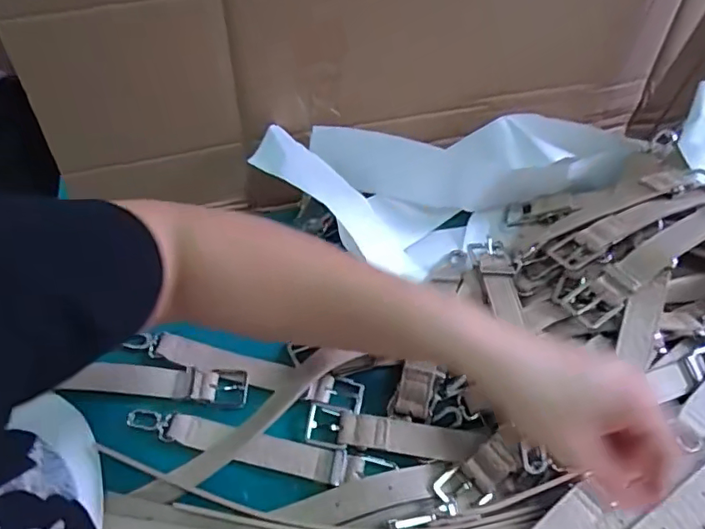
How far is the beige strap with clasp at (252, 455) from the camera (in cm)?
42.7
